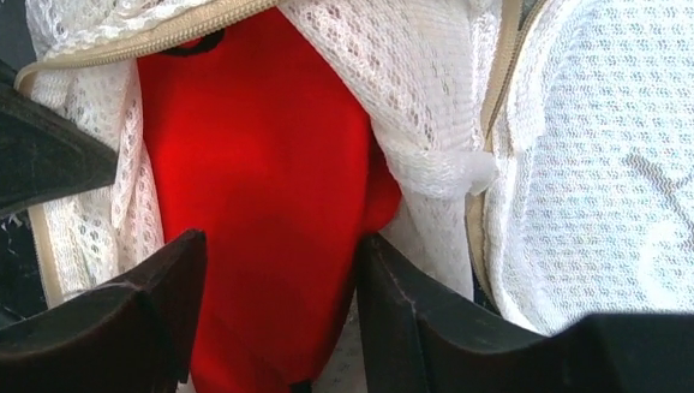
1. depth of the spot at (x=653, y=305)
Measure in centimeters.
Approximately 17.1 centimeters
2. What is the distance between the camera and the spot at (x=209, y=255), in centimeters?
Approximately 15.6 centimeters
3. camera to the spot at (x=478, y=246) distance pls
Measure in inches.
Approximately 7.1 inches
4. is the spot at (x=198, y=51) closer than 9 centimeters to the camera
No
